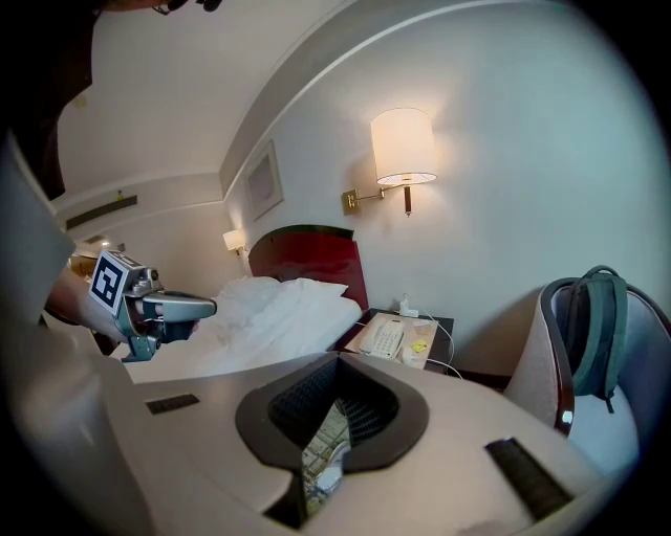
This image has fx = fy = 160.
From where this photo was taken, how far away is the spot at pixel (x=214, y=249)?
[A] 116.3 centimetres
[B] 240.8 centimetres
[B] 240.8 centimetres
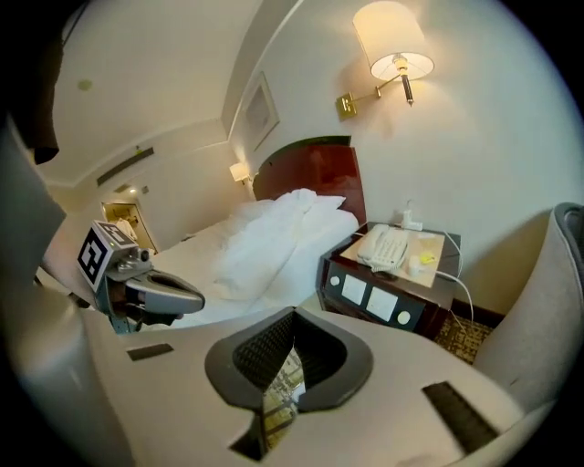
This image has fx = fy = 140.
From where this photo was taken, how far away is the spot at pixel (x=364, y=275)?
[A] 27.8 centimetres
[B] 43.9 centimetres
[B] 43.9 centimetres
